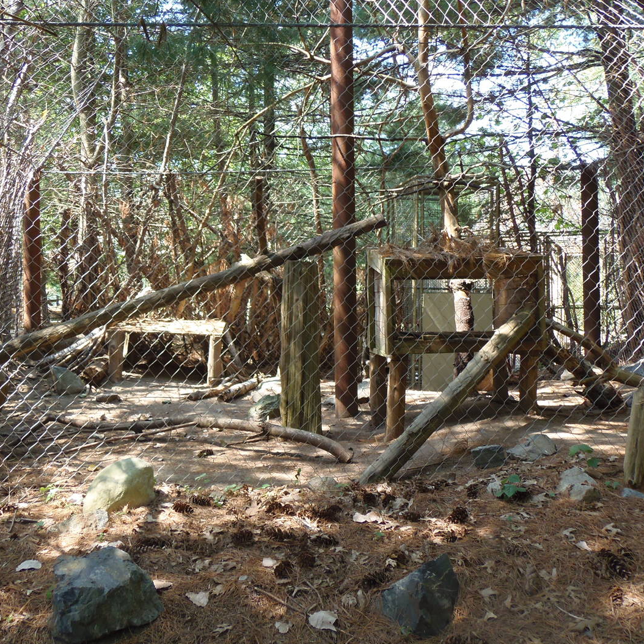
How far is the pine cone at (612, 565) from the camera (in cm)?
214.0
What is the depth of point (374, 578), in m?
1.965
